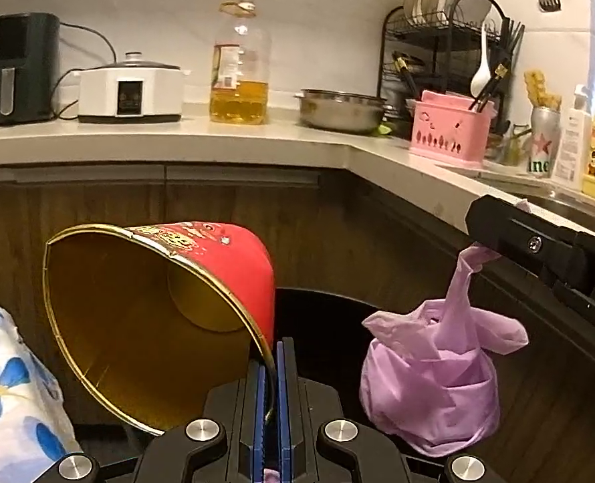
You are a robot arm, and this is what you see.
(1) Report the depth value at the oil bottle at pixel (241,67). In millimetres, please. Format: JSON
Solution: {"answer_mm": 987}
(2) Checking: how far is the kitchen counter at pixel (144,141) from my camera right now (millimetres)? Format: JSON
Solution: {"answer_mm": 661}
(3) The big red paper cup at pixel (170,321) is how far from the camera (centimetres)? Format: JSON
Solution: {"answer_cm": 17.1}
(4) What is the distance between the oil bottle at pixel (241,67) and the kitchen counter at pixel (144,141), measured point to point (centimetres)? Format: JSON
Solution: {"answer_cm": 44.5}
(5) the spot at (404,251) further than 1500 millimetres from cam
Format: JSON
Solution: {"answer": false}
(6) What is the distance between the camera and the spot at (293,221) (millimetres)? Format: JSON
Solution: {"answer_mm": 813}
